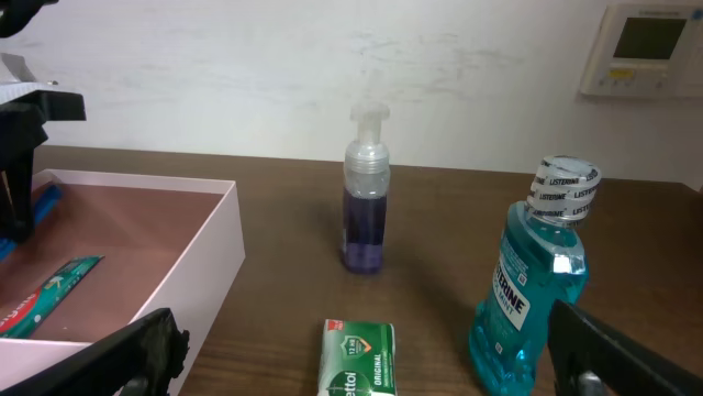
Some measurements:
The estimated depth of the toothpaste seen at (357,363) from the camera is 0.24 meters.
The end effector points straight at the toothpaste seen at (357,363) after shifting 0.01 meters right and 0.13 meters down.
